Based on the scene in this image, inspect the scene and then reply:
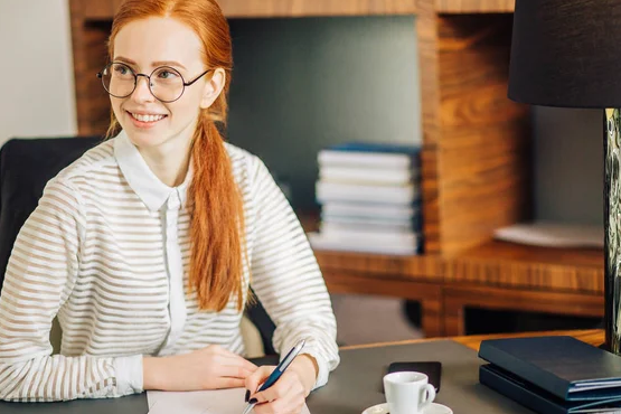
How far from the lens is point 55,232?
1.51 m

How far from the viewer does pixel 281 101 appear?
117 inches

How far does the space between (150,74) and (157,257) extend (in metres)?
0.30

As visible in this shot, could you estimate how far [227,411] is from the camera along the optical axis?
1398 mm

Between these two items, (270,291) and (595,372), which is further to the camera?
(270,291)

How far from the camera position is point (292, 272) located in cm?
170

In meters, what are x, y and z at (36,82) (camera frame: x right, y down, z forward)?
(-0.72, -0.33, 2.66)

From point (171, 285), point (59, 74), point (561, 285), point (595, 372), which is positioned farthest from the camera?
point (59, 74)

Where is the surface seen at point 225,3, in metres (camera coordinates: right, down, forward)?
(-0.21, -0.49, 2.44)

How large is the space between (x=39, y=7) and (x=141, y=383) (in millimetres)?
1479

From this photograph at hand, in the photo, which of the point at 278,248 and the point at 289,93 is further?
the point at 289,93

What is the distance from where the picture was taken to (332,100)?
2.89 metres

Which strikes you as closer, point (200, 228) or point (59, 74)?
point (200, 228)

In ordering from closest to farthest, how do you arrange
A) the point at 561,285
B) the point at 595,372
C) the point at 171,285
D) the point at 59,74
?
1. the point at 595,372
2. the point at 171,285
3. the point at 561,285
4. the point at 59,74

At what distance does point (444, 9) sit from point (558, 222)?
0.73 metres

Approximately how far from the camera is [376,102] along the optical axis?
9.29 feet

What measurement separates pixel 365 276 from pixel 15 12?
1167 mm

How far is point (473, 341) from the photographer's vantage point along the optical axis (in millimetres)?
1680

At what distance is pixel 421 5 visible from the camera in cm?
220

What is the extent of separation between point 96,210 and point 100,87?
1189 millimetres

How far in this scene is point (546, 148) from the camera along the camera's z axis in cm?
260

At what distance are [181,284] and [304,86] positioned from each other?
4.54 ft

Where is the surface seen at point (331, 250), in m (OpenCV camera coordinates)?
(0.05, 0.11, 2.47)
